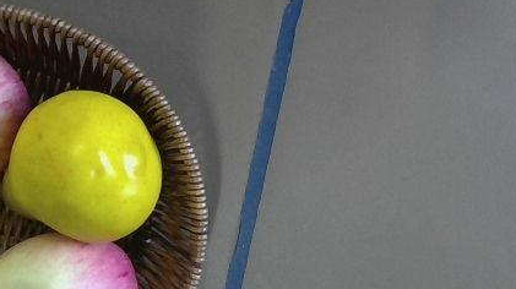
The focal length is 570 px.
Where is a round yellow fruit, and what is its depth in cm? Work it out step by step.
Pixel: (83, 172)
Edge pixels: (17, 132), (157, 198)
Apparent size = √((157 - 17)² + (198 - 132)²) = 155 px
Physical size ≈ 7.3 cm
Distance = focal length · physical size / apparent size = 570 · 7.3 / 155 = 26.8 cm
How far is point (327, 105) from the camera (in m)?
0.346
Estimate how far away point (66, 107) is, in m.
0.269
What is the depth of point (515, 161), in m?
0.354
